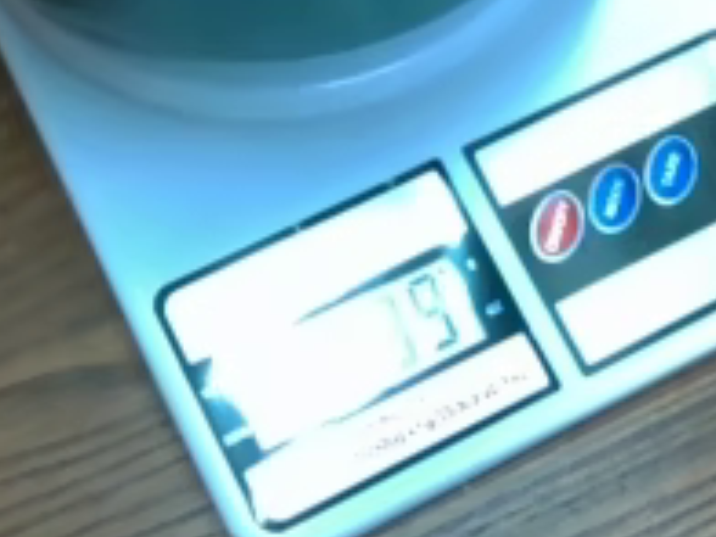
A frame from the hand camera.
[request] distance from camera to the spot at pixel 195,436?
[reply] 9.4 in
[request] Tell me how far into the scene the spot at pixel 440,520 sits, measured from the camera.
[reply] 9.9 in
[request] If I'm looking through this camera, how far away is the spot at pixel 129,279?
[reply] 9.8 in
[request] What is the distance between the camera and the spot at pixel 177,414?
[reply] 9.5 in
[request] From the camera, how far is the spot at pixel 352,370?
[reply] 9.6 in
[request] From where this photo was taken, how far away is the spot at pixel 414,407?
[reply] 9.5 in
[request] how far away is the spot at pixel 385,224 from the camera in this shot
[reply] 9.9 in
